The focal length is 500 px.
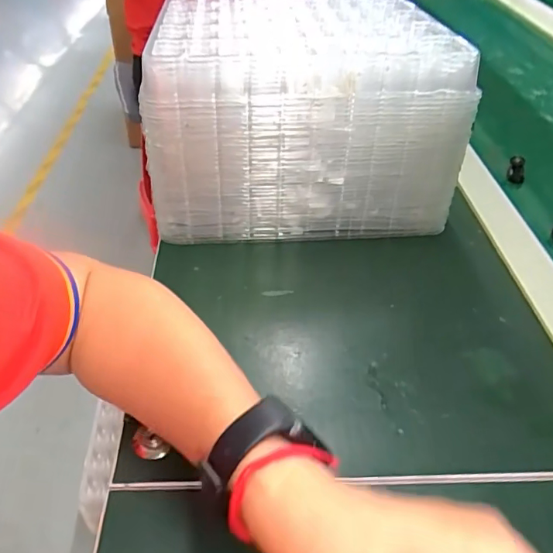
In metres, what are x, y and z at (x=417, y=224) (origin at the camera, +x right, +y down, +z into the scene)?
(0.127, -0.047, 0.457)

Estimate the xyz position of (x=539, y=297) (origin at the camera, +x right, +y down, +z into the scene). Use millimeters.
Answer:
(212, 17, 410)

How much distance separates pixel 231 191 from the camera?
414 mm

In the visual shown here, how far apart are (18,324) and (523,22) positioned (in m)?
1.14

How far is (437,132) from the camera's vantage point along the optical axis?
40.8cm

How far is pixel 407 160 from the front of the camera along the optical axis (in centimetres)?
42.1

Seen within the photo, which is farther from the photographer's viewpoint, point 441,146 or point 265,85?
point 441,146

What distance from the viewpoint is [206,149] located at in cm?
39.3

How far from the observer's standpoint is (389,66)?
36.7 centimetres

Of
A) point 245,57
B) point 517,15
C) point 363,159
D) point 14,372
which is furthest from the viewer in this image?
point 517,15

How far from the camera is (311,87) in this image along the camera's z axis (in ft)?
1.21

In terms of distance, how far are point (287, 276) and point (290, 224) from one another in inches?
2.11

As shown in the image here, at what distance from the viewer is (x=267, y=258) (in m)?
0.46

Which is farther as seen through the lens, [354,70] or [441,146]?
[441,146]

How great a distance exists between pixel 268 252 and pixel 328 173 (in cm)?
9.2

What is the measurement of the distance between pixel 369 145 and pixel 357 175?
2.7 cm

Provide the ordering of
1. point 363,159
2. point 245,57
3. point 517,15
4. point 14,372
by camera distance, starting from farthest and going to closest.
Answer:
point 517,15, point 363,159, point 245,57, point 14,372

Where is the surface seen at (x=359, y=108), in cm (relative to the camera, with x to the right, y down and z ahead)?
(6.4, -12.9, 38.4)

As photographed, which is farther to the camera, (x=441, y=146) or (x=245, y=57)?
(x=441, y=146)

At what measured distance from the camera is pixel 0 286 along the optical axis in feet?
0.78

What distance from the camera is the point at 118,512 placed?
0.27 m

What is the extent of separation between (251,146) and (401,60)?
0.421ft

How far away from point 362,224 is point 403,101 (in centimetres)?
11.1
